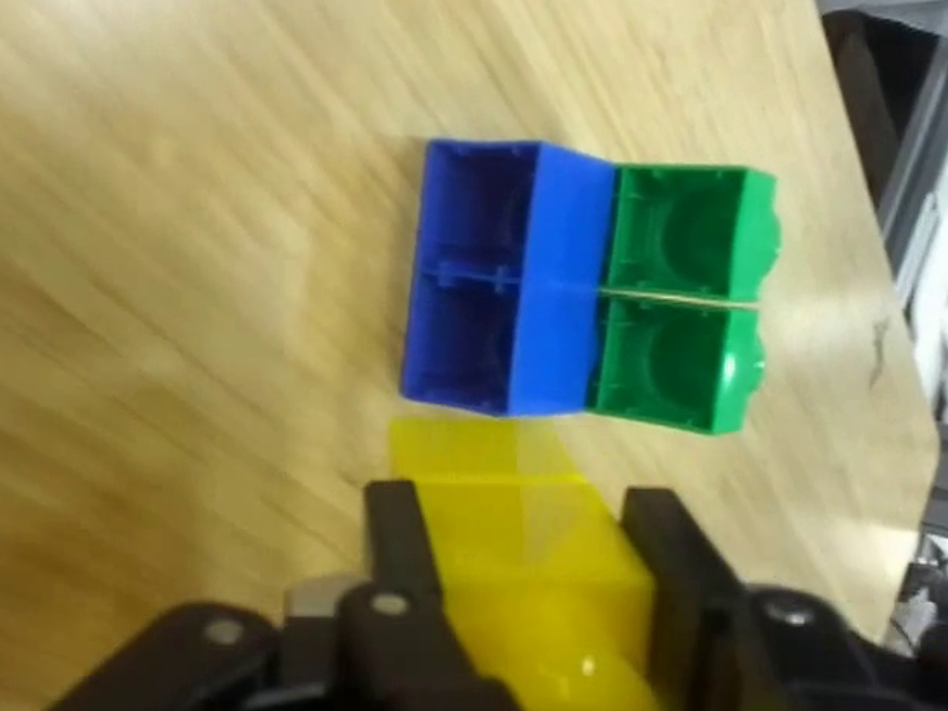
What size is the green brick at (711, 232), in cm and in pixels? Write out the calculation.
Physical size: about 4.0 cm
Opposite edges: (613, 225), (779, 237)
Size in pixels = sqrt((779 - 613)^2 + (237 - 225)^2) = 166 px
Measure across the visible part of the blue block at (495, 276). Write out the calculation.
Physical size: about 4.5 cm
Opposite edges: (414, 268), (597, 287)
Size in pixels = sqrt((597 - 414)^2 + (287 - 268)^2) = 184 px
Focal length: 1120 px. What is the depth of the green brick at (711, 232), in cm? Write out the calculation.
Distance = focal length * physical size / size in pixels = 1120 * 4.0 / 166 = 27.0 cm
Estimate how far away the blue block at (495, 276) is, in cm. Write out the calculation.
Distance = focal length * physical size / size in pixels = 1120 * 4.5 / 184 = 27.4 cm
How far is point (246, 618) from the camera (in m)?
0.121
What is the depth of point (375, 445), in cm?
26.9
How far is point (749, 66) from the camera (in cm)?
39.6
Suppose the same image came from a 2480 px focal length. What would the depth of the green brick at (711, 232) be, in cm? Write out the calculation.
Distance = focal length * physical size / size in pixels = 2480 * 4.0 / 166 = 59.8 cm
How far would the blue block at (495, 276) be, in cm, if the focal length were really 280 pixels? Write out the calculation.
Distance = focal length * physical size / size in pixels = 280 * 4.5 / 184 = 6.8 cm
